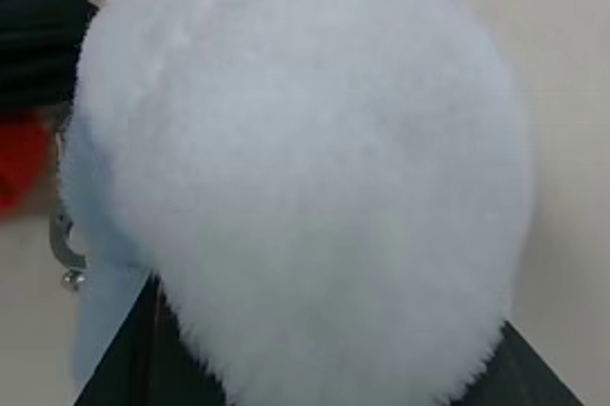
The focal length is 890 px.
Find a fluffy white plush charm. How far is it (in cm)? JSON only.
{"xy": [301, 115], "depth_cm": 6.2}
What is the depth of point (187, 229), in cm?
6.3
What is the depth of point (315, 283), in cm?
6.1
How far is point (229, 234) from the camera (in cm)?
6.1
